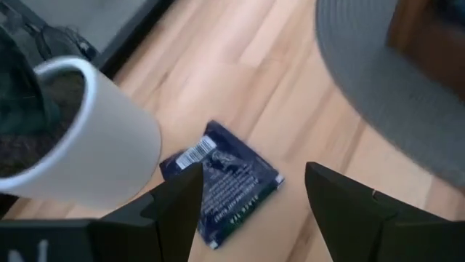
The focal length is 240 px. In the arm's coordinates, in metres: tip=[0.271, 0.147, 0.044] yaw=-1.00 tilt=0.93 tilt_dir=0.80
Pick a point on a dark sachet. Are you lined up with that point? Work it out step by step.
Dark sachet: pixel (241, 178)
Where the gripper would land, going straight down: (274, 203)
Gap right in the picture ≈ -0.019 m
Gap up in the picture ≈ 0.016 m
Picture right, in the arm's axes = (cos(yaw), sin(yaw)) = (cos(-1.00), sin(-1.00)) = (0.540, -0.841)
Picture up, in the arm's axes = (-sin(yaw), cos(yaw)) = (0.841, 0.540)
Move = gap right × picture right + gap up × picture up = -0.019 × (0.540, -0.841) + 0.016 × (0.841, 0.540) = (0.003, 0.025) m
New position = tip + move = (0.271, 0.147) + (0.003, 0.025) = (0.274, 0.172) m
Distance to move = √(0.003² + 0.025²) = 0.025 m
Lined up (within 0.02 m)? 0.025 ≥ 0.02, so no
